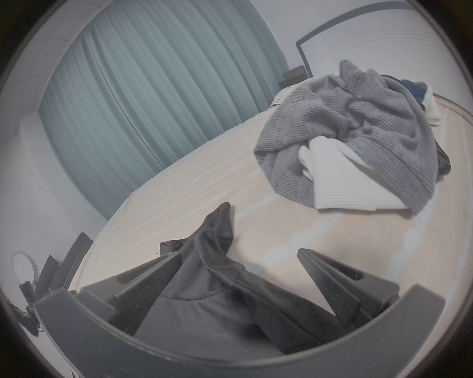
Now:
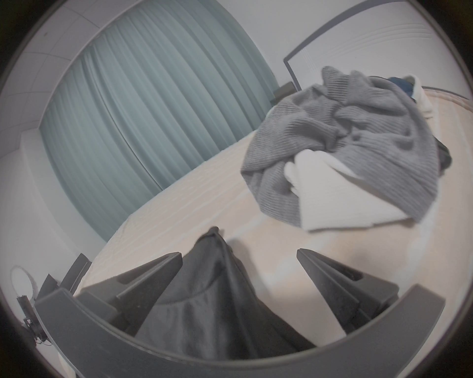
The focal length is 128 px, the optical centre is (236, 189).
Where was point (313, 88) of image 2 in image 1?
[330, 79]
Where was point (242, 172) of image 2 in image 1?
[255, 152]
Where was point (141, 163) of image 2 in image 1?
[143, 141]
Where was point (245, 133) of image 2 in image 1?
[252, 113]
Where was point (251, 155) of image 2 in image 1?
[267, 136]
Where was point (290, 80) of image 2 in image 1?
[302, 64]
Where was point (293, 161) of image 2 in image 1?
[307, 145]
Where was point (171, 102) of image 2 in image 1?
[176, 79]
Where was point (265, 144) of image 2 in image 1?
[281, 127]
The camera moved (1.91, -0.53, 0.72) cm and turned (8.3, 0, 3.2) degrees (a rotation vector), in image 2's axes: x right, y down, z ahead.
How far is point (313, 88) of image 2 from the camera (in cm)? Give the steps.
Same point in image 1: (330, 79)
Lens distortion: too large to triangulate
Depth ≈ 14.0 cm
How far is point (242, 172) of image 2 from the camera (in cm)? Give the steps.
Same point in image 1: (255, 152)
Lens distortion: small
Without the rotation = (255, 152) rotated by (-8.3, 0, -3.2) degrees = (253, 170)
Disparity in x = 253 − 242 = 11 px
Pixels from centre = 253 − 236 = 17 px
Depth = (focal length × move right − pixels from centre × move ahead) ÷ disparity = (128 × 1.91 − 17 × 0.72) ÷ 11 = (244.48 − 12.24) ÷ 11 = 232.24 ÷ 11 = 21.1 cm
